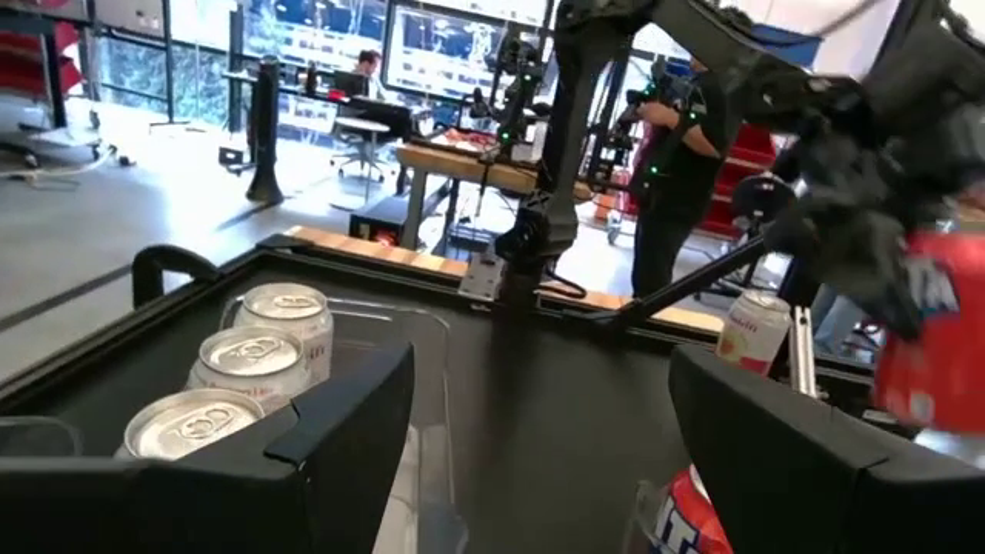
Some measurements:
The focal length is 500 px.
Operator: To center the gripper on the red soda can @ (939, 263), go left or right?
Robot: right
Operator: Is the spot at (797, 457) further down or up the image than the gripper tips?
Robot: down
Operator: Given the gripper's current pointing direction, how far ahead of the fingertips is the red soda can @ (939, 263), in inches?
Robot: 8.6
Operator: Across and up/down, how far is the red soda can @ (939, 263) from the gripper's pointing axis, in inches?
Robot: right: 11.2, down: 1.8
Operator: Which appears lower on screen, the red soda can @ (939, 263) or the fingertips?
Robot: the fingertips
